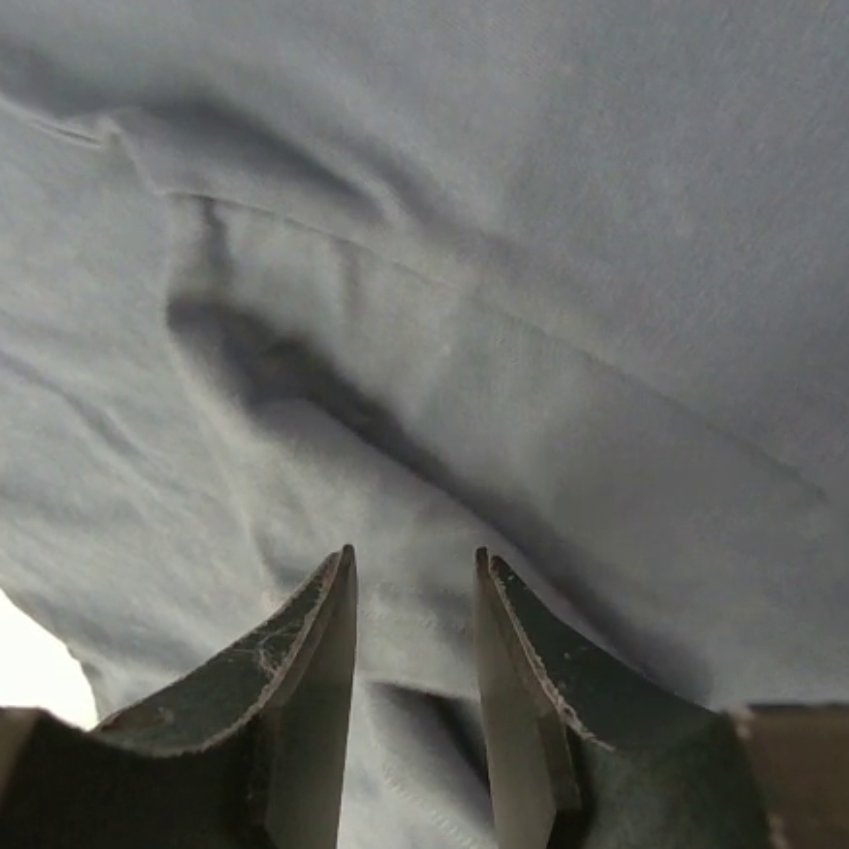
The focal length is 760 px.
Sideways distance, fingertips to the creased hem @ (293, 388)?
Left by 27 mm.

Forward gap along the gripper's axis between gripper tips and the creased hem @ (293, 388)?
44 mm.

